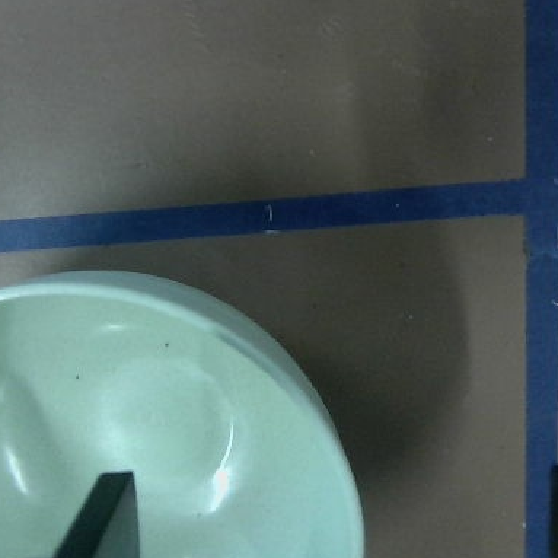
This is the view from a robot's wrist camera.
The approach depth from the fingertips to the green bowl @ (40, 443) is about 63mm.
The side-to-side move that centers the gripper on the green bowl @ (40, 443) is 94mm to the left.
